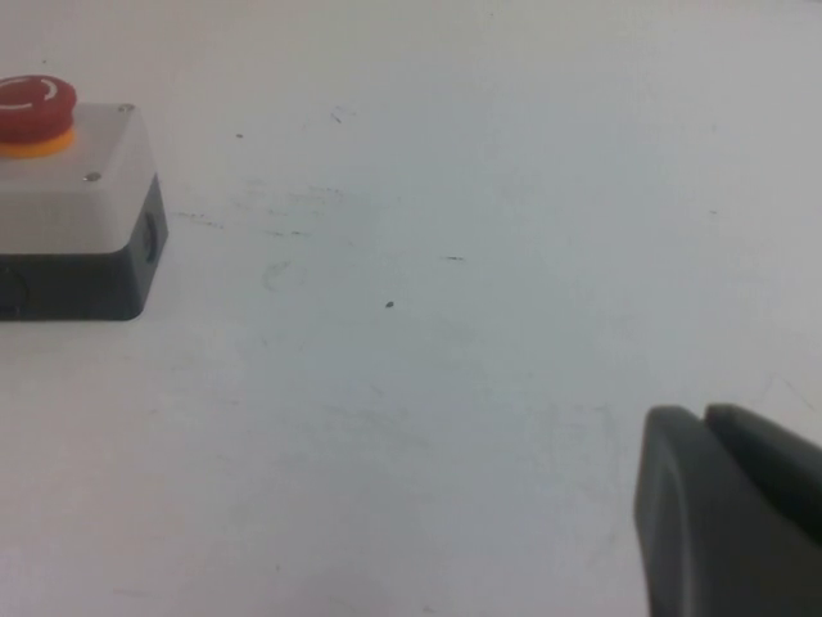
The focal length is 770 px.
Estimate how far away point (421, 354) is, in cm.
32.8
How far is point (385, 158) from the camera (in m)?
0.457
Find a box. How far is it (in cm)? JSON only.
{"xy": [77, 212], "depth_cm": 30.5}
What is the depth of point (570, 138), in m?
0.484
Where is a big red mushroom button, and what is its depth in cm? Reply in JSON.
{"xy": [32, 106], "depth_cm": 30.2}
